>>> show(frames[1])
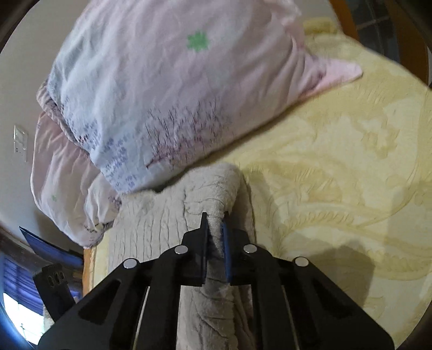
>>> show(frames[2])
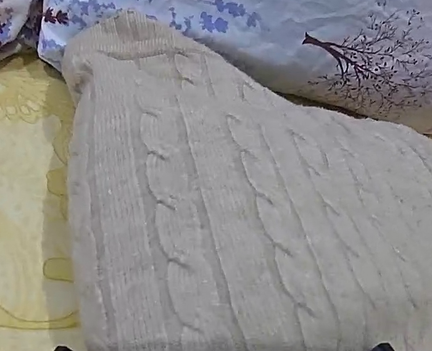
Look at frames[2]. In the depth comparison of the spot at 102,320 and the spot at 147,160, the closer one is the spot at 102,320.
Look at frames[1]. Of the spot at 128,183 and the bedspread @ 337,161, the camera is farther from the spot at 128,183.
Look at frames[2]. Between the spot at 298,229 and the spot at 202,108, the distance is 0.06m.
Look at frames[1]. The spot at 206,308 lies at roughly 0.08m from the camera.
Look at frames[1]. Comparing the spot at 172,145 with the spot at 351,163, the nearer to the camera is the spot at 351,163.
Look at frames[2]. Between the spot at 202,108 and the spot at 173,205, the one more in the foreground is the spot at 173,205.
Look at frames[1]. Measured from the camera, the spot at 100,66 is 0.14m away.
